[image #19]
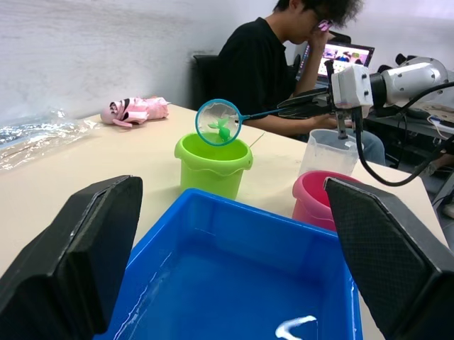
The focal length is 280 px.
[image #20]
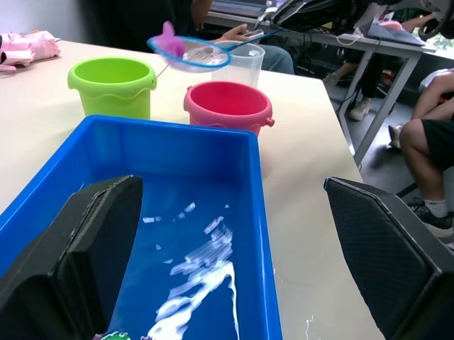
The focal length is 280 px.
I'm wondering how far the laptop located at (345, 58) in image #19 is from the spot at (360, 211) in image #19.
The distance is about 151.8cm.

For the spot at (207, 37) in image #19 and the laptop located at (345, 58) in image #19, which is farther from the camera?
It's the laptop located at (345, 58) in image #19.

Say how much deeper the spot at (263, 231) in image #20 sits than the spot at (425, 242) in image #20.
Depth difference is 14.1cm.

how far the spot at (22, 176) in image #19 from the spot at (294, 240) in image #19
I get 42.5cm.

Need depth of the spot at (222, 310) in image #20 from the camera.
Its depth is about 21.9cm.

